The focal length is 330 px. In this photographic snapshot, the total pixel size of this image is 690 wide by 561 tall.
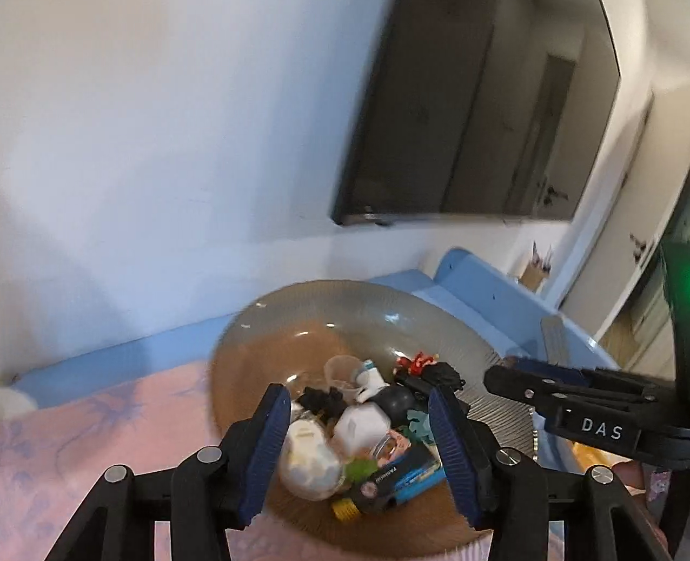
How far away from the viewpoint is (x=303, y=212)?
1.224 feet

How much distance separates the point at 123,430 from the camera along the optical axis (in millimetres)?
202

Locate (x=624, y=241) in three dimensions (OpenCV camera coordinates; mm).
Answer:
(1721, -287, 1506)

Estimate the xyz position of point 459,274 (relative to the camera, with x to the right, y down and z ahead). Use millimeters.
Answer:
(200, -13, 558)

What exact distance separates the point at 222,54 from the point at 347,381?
0.31 m

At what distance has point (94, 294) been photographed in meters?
0.25

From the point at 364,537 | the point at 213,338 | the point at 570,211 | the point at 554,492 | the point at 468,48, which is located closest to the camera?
the point at 554,492

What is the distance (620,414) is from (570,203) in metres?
0.88

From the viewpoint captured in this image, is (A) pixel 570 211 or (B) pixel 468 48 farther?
(A) pixel 570 211

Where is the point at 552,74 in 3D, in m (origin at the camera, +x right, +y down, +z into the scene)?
(0.312, -0.326, 0.361)

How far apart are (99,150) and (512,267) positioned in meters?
1.16

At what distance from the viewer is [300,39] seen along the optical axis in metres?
0.25

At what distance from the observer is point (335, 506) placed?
0.636 ft

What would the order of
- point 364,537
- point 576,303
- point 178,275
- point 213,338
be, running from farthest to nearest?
point 576,303
point 213,338
point 178,275
point 364,537

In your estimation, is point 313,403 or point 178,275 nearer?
point 313,403

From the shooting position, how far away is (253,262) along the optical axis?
0.36m

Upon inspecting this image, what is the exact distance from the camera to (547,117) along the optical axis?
0.41 m

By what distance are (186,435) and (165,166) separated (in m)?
0.22

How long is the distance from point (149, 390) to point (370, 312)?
0.23 metres

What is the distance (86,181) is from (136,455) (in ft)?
0.72

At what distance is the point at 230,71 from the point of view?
229mm

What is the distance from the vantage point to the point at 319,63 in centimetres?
27.3

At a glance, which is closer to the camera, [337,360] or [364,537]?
[364,537]
